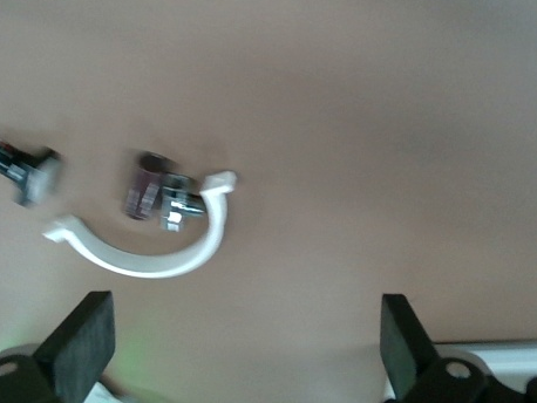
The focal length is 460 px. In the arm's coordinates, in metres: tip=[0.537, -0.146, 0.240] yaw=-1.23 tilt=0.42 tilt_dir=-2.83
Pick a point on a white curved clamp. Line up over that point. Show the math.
White curved clamp: pixel (67, 229)
Where the gripper would land: (265, 76)
Error right in the image ≈ -0.203 m
Error up in the image ≈ -0.155 m
Image right, in the arm's axes = (cos(yaw), sin(yaw)) = (cos(-1.23), sin(-1.23)) = (0.334, -0.942)
Image up, in the arm's axes = (-sin(yaw), cos(yaw)) = (0.942, 0.334)
Move = error right × image right + error up × image up = -0.203 × (0.334, -0.942) + (-0.155) × (0.942, 0.334) = (-0.214, 0.139) m
Target = tip + move = (0.537, -0.146) + (-0.214, 0.139) = (0.323, -0.007) m
Length of the move = √((-0.214)² + 0.139²) = 0.255 m
Lined up already (within 0.02 m)? 0.255 ≥ 0.02, so no
